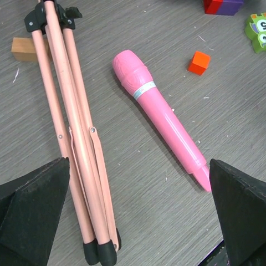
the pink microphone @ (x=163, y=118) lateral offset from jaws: Right by 3 centimetres
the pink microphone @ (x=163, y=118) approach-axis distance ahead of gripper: 15 centimetres
